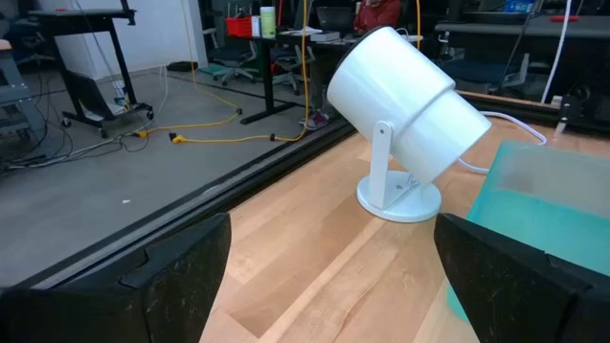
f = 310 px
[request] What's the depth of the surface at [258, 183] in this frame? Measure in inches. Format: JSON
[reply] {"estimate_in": 17}
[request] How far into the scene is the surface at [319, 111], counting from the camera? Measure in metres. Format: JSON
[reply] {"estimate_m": 2.37}
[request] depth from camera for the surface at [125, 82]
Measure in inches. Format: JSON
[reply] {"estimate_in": 97}
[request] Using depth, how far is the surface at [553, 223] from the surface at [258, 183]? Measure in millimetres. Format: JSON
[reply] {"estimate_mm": 368}
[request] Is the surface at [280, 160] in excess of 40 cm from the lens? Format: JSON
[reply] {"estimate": true}
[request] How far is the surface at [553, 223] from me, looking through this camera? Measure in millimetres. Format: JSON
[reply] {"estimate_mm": 361}
